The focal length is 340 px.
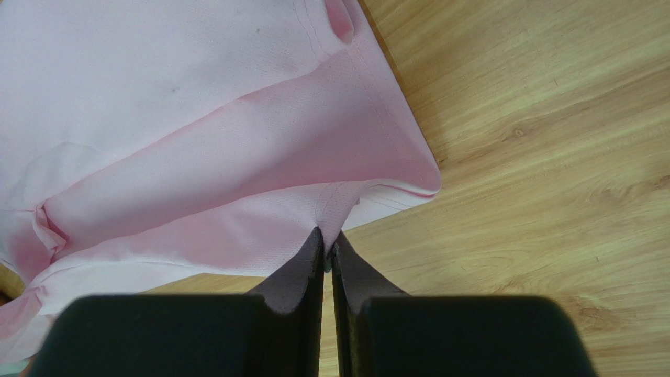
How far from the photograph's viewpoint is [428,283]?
248 mm

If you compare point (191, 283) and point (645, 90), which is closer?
point (645, 90)

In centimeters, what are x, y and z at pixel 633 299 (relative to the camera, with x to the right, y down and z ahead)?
(18.5, 6.9, 20.4)

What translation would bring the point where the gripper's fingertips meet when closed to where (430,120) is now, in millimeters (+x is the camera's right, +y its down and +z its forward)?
(53, -53, 29)

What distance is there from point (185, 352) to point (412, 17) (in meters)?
0.16

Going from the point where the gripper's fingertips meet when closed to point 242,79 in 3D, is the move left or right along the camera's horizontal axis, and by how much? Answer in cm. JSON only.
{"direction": "left", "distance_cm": 4.9}

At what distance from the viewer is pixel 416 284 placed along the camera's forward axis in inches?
9.92

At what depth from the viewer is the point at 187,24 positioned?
0.18 meters

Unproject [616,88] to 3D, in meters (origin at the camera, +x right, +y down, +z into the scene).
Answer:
(0.125, -0.043, 0.146)

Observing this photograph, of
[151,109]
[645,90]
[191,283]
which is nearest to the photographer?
[645,90]

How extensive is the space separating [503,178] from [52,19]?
0.29 m

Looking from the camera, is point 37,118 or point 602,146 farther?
point 37,118

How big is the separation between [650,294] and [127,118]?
1.151 ft

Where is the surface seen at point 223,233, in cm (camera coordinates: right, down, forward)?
(-7.9, 3.4, 24.8)

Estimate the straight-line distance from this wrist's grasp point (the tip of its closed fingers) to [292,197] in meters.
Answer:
0.06

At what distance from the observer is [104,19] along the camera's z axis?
19.7 centimetres

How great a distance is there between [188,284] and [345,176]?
23.5 cm

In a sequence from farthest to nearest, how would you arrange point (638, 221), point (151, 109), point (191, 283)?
point (191, 283) → point (151, 109) → point (638, 221)

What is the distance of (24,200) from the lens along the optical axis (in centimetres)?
33.0

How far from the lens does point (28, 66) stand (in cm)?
23.5

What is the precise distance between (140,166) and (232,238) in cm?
9.7

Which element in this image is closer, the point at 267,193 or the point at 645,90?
the point at 645,90

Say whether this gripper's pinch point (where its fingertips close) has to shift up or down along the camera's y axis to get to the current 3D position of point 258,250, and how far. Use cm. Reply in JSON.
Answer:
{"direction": "down", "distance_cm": 2.7}

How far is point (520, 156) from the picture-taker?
175mm

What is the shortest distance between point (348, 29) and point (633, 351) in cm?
27.9

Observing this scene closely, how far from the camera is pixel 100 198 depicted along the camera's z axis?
0.30m

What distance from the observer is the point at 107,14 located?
0.20 metres
